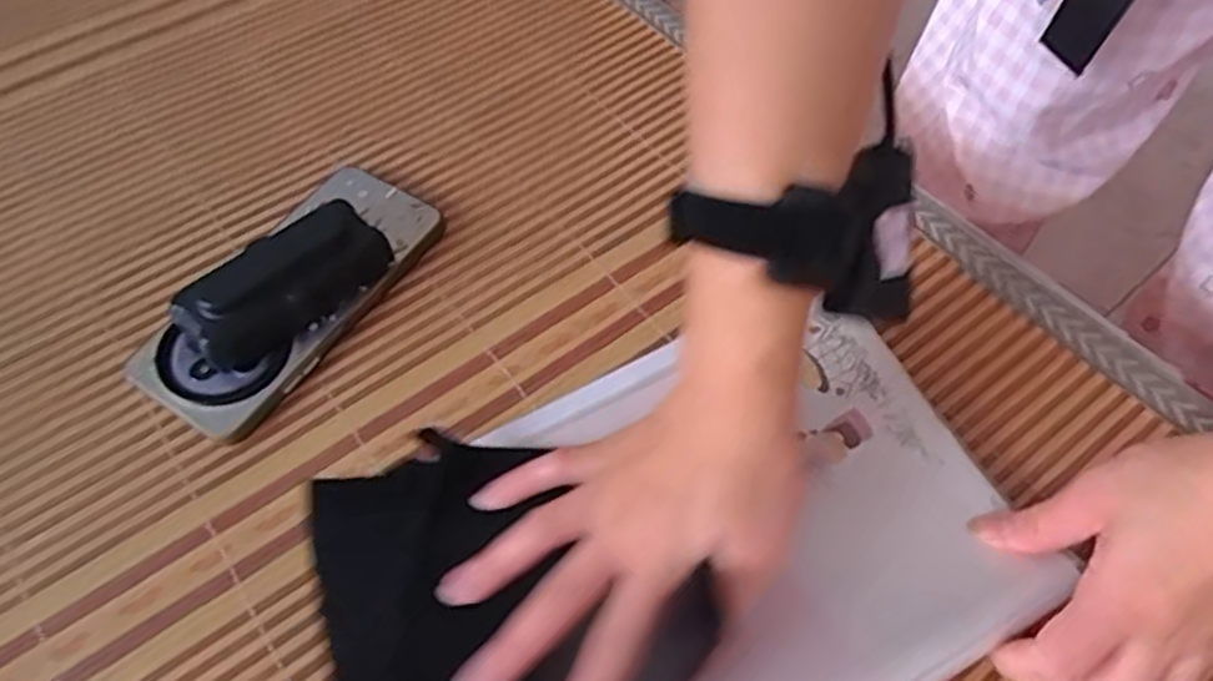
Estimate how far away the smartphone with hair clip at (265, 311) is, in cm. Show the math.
Opposite edges: (165, 407), (391, 183)
Physical size ≈ 17.0 cm
Apparent size = sqrt((391 - 165)^2 + (407 - 183)^2) = 318 px
Focal length ≈ 820 px
Depth = focal length * physical size / apparent size = 820 * 17.0 / 318 = 43.8 cm
